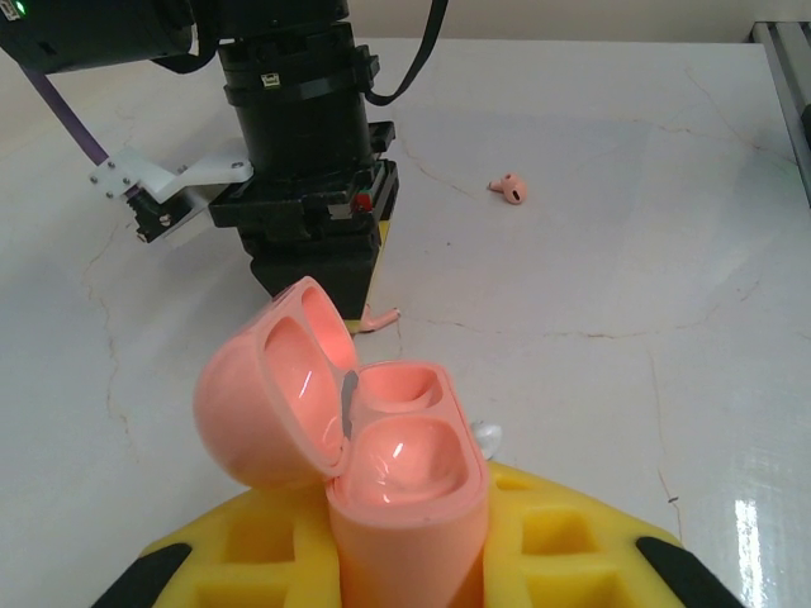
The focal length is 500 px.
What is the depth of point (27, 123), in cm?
55.1
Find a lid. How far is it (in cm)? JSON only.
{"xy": [269, 417], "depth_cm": 5.6}
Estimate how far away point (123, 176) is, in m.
0.226
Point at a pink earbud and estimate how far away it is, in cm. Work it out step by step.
Location: (511, 184)
Edge pixels: (500, 180), (525, 197)
Span in the image = √((525 − 500)² + (197 − 180)²) = 30 px
Actual span ≈ 2.2 cm
Depth = focal length × actual span ÷ span in the image = 500 × 2.2 ÷ 30 = 36.7 cm
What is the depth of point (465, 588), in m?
0.061
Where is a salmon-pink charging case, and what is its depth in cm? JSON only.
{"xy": [398, 461], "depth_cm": 7.0}
